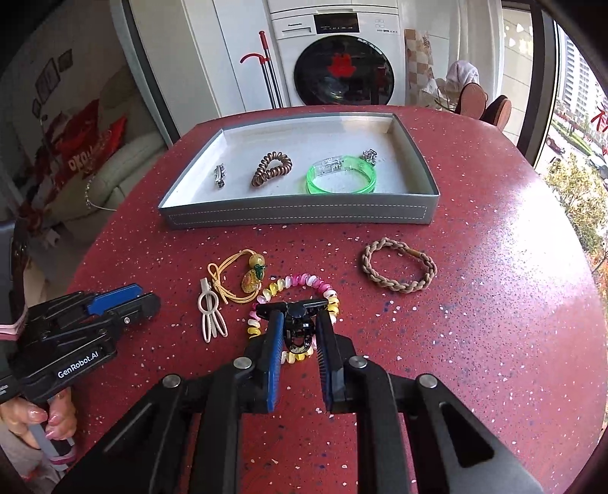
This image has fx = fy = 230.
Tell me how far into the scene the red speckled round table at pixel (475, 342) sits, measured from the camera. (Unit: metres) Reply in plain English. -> From where the picture was taken, the red speckled round table at pixel (475, 342) is about 0.129 metres away.
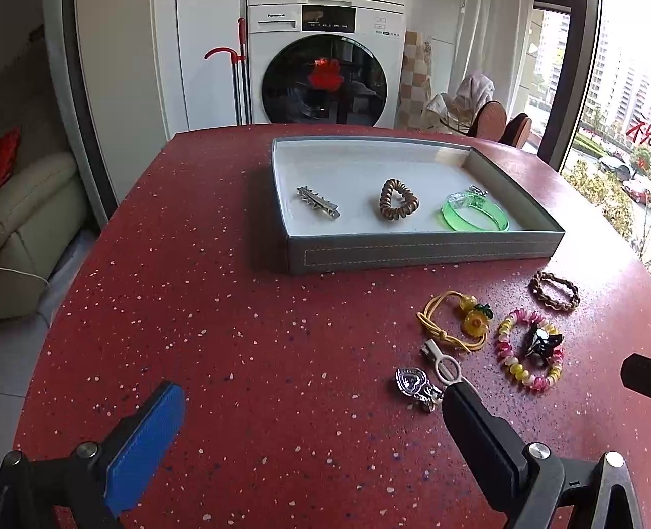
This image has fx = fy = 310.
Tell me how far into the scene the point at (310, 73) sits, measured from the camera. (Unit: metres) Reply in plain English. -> From where the picture was taken, the point at (310, 73) is about 1.034 metres away.
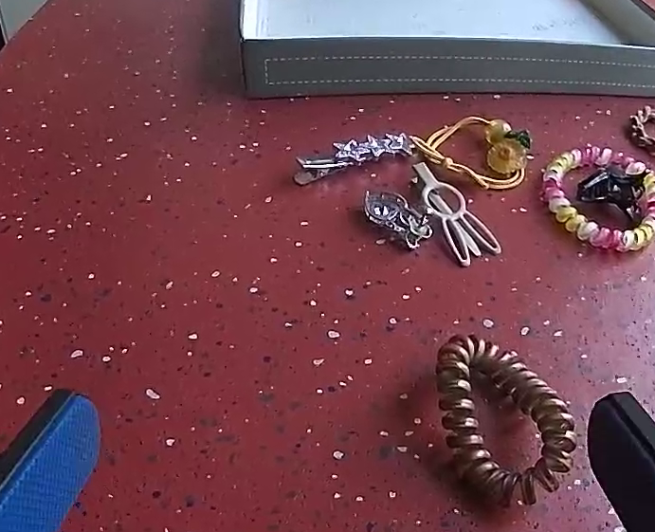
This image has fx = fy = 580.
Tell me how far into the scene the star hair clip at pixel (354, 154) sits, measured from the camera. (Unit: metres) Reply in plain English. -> From where the picture was taken, the star hair clip at pixel (354, 154) is about 0.267 metres away.
